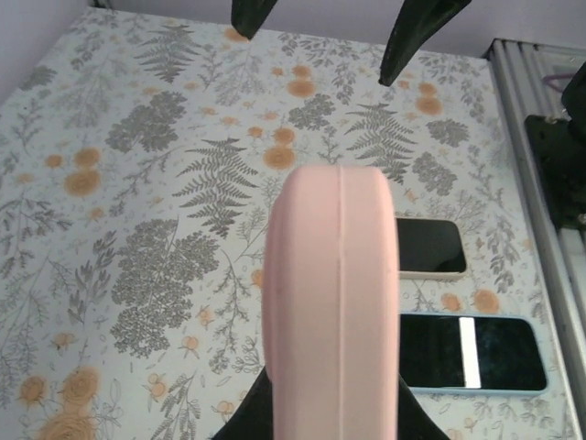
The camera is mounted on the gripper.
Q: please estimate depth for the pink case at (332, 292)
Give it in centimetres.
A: 6.5 centimetres
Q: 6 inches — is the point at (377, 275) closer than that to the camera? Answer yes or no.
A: Yes
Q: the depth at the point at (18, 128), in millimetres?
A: 537 millimetres
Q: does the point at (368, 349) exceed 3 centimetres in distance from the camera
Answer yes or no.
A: Yes
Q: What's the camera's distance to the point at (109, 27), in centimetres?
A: 67.5 centimetres
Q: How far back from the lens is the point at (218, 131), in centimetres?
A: 54.5 centimetres
